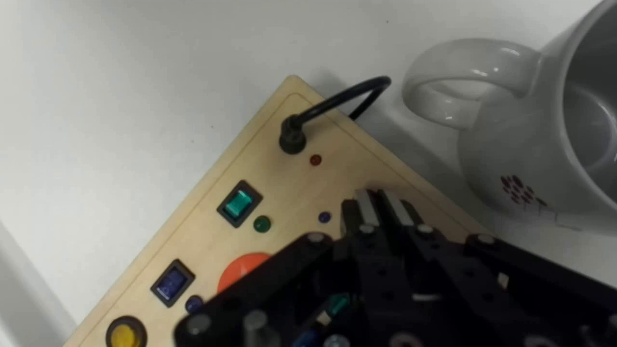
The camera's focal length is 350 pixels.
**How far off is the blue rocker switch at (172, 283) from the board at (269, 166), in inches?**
It comes to 3.0in.

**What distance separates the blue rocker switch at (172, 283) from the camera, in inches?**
Its depth is about 7.0in.

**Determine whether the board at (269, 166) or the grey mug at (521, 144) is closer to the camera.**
Looks like the grey mug.

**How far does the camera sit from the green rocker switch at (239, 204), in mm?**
Estimated at 175mm.

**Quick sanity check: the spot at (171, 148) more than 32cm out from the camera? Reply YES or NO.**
NO

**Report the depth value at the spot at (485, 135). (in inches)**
Depth: 6.0in.

